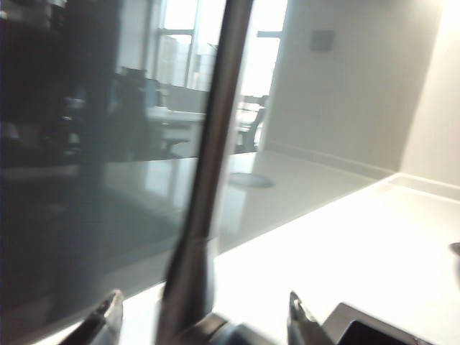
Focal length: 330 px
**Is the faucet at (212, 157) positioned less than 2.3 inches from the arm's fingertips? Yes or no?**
No.

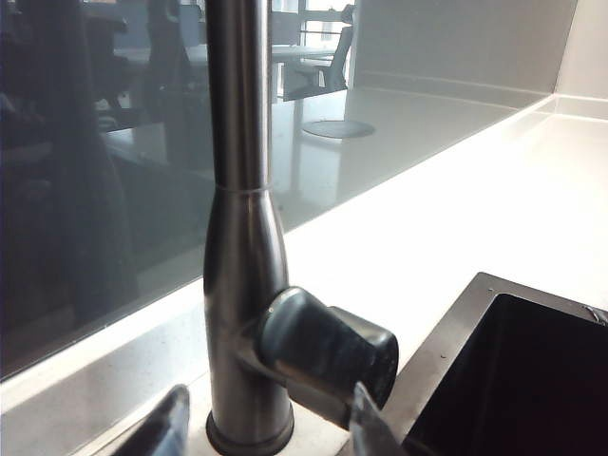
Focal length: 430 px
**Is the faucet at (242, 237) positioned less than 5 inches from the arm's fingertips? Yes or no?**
Yes.

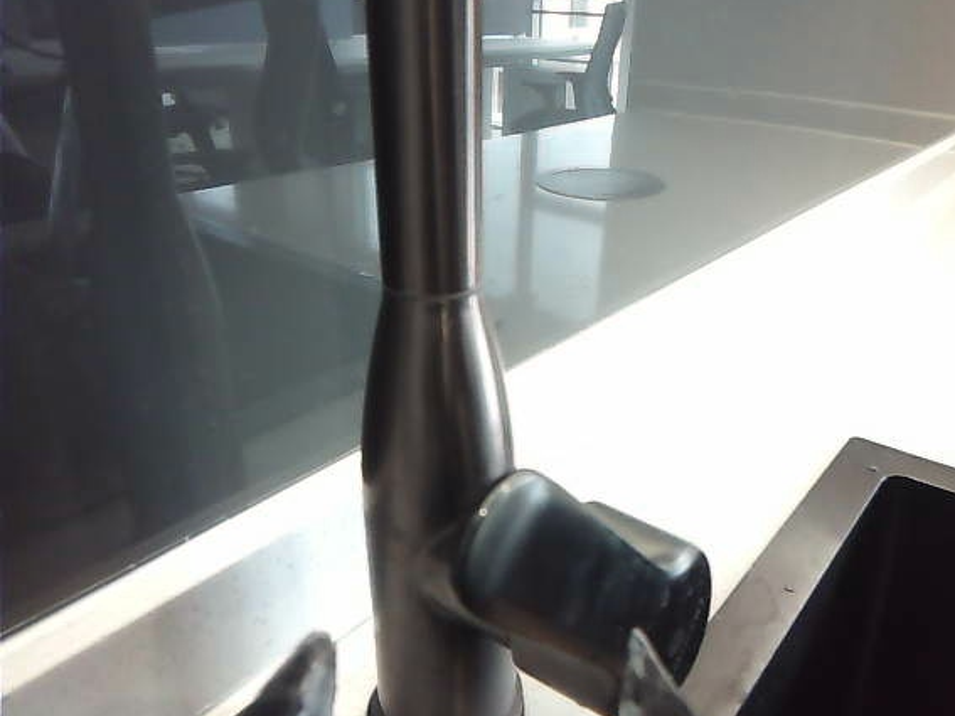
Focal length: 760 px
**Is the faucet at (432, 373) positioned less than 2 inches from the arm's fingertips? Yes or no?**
No.

